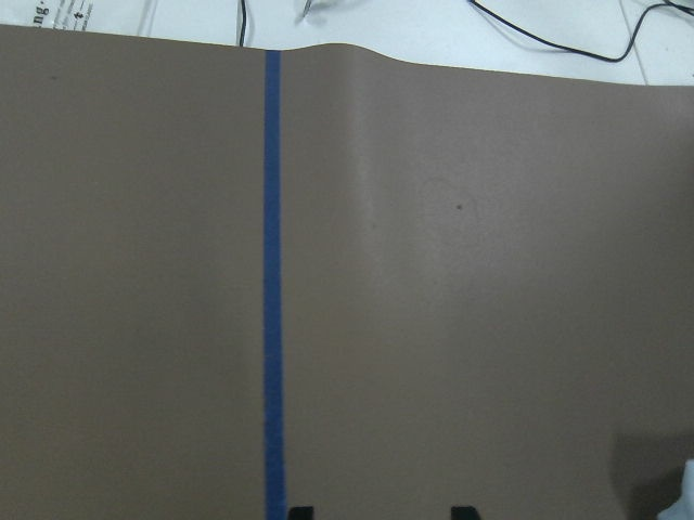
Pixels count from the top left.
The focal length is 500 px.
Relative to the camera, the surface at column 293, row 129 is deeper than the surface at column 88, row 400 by 3.1in.
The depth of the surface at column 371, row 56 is 14.2in.
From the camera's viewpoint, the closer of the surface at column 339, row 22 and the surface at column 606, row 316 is the surface at column 606, row 316.
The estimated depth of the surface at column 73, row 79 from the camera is 12.4in.
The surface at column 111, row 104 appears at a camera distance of 12.4in.
